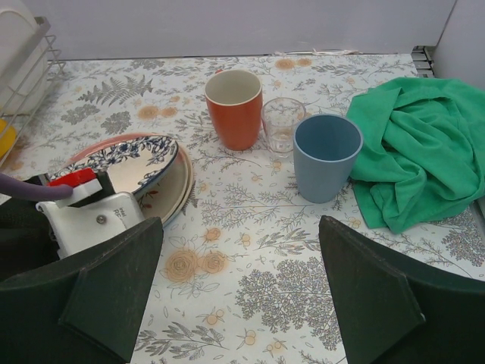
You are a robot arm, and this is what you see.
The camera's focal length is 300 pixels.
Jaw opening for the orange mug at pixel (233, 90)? 0.072 metres
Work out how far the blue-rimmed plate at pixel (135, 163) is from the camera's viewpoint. 0.427 metres
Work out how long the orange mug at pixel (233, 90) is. 0.118 metres
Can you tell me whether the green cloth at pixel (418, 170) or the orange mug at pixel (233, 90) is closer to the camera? The green cloth
